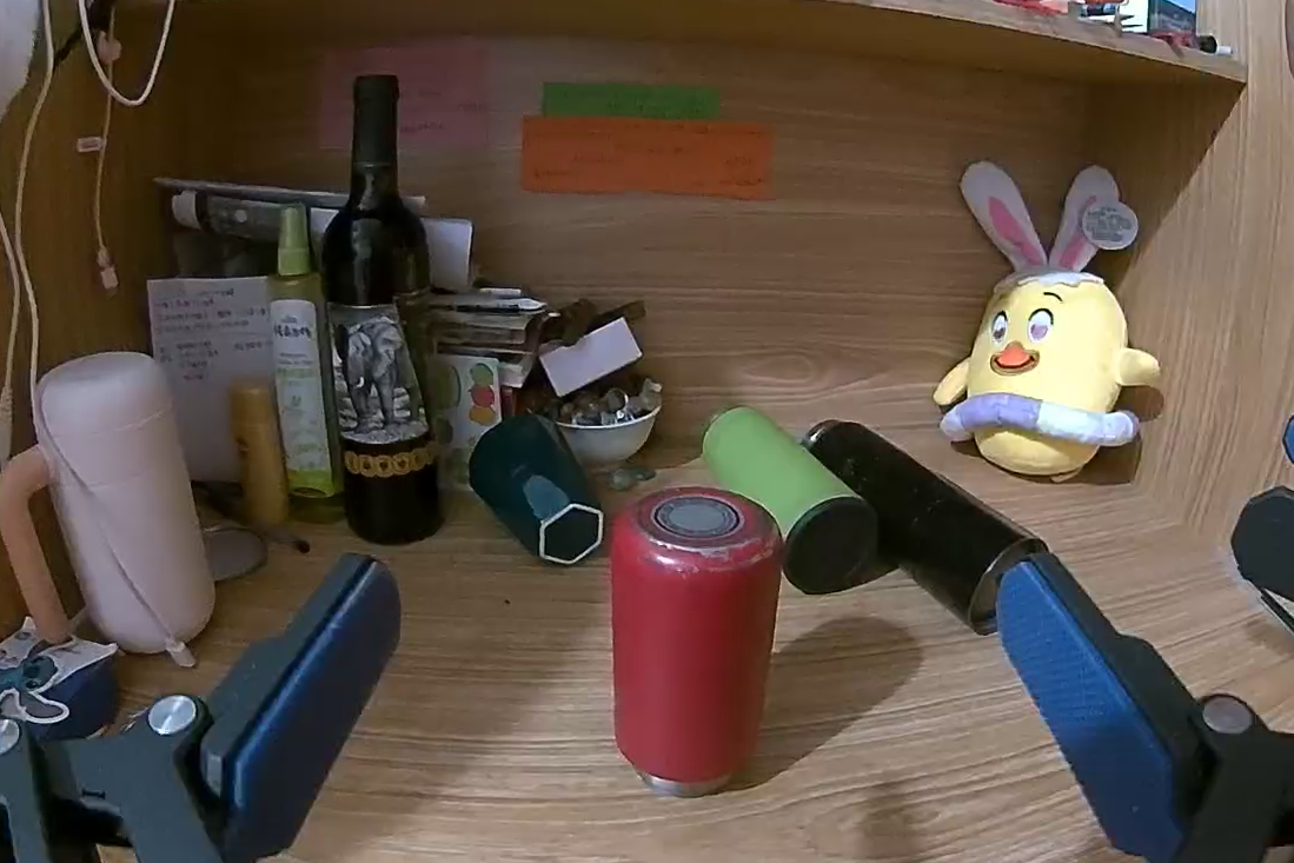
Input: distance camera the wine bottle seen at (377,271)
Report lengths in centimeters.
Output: About 40 cm from the camera.
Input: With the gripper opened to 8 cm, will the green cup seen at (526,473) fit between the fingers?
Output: yes
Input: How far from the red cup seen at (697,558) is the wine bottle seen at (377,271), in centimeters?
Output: About 28 cm apart.
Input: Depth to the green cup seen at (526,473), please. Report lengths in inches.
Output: The green cup seen at (526,473) sits about 17 in away.
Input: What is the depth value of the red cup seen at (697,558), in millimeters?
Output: Somewhere near 230 mm.
